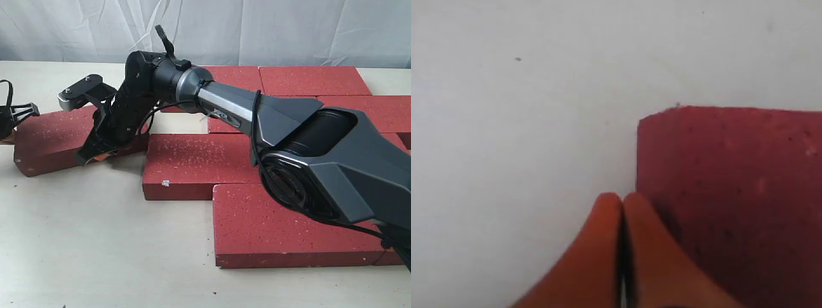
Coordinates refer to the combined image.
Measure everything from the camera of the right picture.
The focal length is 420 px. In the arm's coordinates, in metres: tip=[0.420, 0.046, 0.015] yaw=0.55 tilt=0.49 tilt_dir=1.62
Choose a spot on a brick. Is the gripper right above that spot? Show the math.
Brick: at (773, 212)
Going straight down, the gripper lands at: (603, 211)
Error right in the image ~ 0.030 m
Error up in the image ~ 0.007 m
Image right, in the arm's axes = (cos(yaw), sin(yaw)) = (cos(0.55), sin(0.55)) = (0.853, 0.523)
Image up, in the arm's axes = (-sin(yaw), cos(yaw)) = (-0.523, 0.853)
Move = error right * image right + error up * image up = 0.030 * (0.853, 0.523) + 0.007 * (-0.523, 0.853) = (0.022, 0.022) m
Goal = tip + move = (0.420, 0.046) + (0.022, 0.022) = (0.442, 0.068) m
Length of the move = sqrt(0.022**2 + 0.022**2) = 0.031 m
Lined up (within 0.02 m)? 0.031 >= 0.02, so no
